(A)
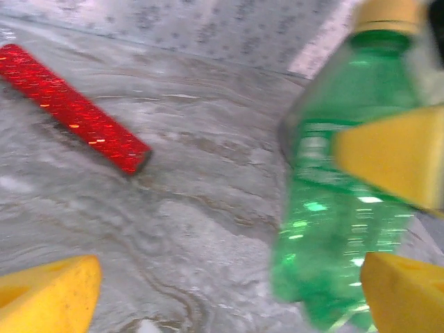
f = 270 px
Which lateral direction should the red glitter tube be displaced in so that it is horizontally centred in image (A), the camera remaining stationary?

Right.

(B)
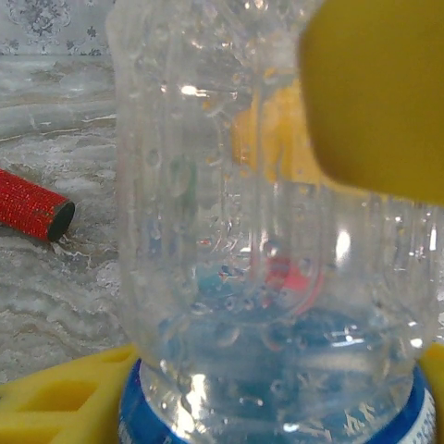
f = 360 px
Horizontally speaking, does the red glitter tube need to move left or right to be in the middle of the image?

Right.

